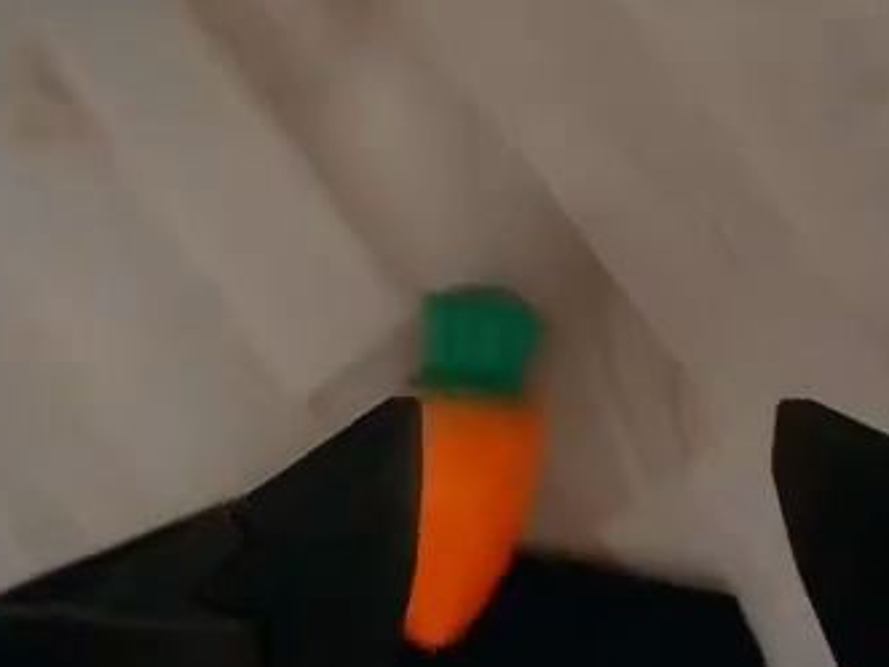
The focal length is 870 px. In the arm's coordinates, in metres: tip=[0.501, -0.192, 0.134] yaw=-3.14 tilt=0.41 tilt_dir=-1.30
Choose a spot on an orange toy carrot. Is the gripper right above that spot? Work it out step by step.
Orange toy carrot: pixel (464, 472)
Spot straight below the gripper: (622, 383)
Error right in the picture ≈ -0.037 m
Error up in the picture ≈ -0.019 m
Picture right, in the arm's axes = (cos(yaw), sin(yaw)) = (cos(-3.14), sin(-3.14)) = (-1.000, -0.002)
Picture up, in the arm's axes = (-sin(yaw), cos(yaw)) = (0.002, -1.000)
Move = error right * picture right + error up * picture up = -0.037 * (-1.000, -0.002) + (-0.019) * (0.002, -1.000) = (0.037, 0.019) m
Goal = tip + move = (0.501, -0.192) + (0.037, 0.019) = (0.538, -0.173) m
Length of the move = sqrt(0.037^2 + 0.019^2) = 0.042 m
Lined up (within 0.02 m)? 0.042 >= 0.02, so no
